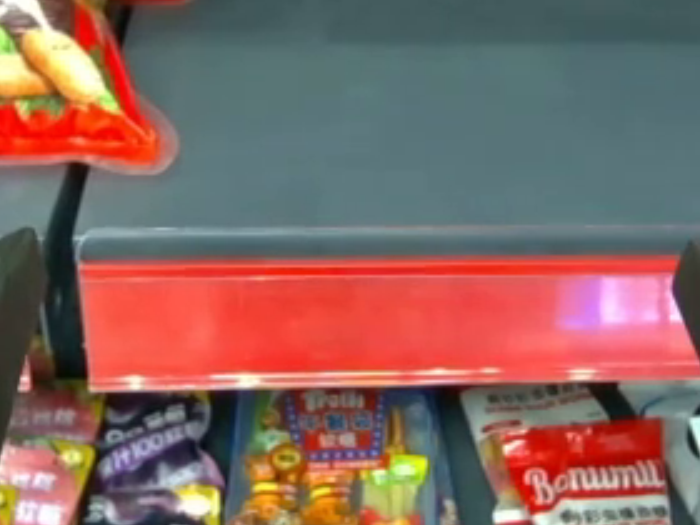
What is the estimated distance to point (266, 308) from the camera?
0.743 feet

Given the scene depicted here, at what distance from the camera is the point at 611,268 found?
0.238m

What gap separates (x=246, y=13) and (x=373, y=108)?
79mm

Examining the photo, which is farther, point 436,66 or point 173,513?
point 173,513

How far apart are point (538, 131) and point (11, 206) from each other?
168mm

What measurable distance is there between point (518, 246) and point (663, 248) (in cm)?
4.4

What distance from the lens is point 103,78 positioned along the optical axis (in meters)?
0.244

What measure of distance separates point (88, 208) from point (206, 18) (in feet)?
0.390

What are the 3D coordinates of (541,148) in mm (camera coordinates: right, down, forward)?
(61, -36, 269)

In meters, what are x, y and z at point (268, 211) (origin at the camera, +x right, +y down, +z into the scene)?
(-0.024, -0.014, 0.232)

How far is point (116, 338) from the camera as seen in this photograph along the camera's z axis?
22.2 cm

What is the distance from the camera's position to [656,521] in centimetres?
56.7

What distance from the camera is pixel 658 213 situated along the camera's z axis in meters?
0.249

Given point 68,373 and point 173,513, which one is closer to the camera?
point 68,373

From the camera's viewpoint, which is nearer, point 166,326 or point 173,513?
point 166,326

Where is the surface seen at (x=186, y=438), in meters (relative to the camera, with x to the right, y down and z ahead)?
(-0.124, 0.133, 0.600)

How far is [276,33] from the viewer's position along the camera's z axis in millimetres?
311

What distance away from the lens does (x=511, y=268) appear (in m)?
0.234

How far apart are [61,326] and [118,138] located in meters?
0.059

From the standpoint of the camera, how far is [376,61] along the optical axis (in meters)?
0.300
